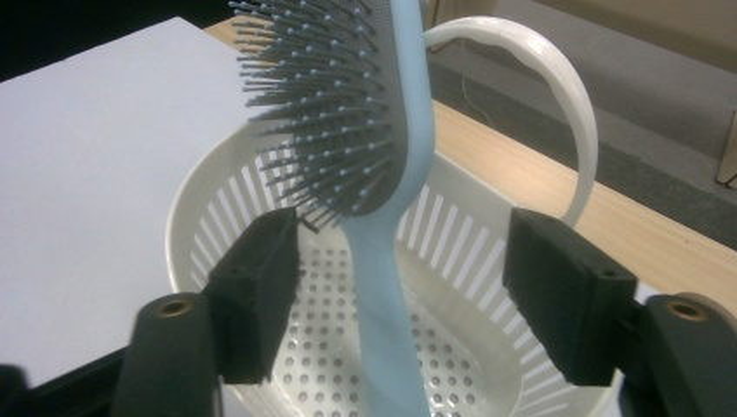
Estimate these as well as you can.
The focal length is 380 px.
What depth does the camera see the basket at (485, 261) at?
Maybe 17.7 centimeters.

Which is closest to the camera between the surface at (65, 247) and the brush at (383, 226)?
The brush at (383, 226), I think.

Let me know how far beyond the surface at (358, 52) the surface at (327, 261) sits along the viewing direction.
Around 14.6 centimeters, I think.

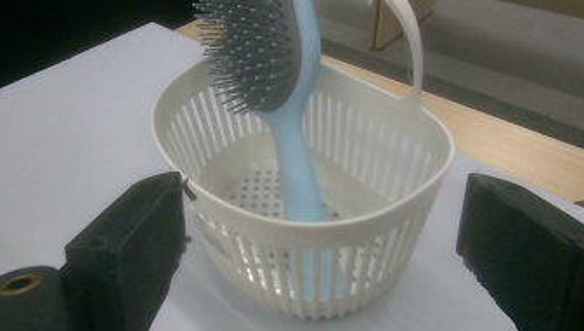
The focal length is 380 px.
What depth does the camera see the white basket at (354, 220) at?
Maybe 14.5 centimeters.

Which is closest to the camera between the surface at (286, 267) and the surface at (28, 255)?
The surface at (286, 267), I think.

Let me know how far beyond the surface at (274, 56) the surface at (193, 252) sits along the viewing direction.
Around 6.3 centimeters, I think.

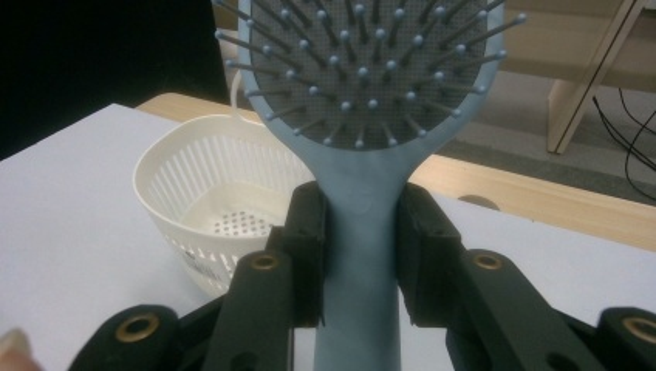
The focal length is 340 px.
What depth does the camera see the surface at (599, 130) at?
Maybe 161.1 centimeters.

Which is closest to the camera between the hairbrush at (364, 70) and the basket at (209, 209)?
The hairbrush, I think.

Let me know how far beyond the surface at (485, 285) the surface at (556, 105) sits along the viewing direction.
Around 154.6 centimeters, I think.

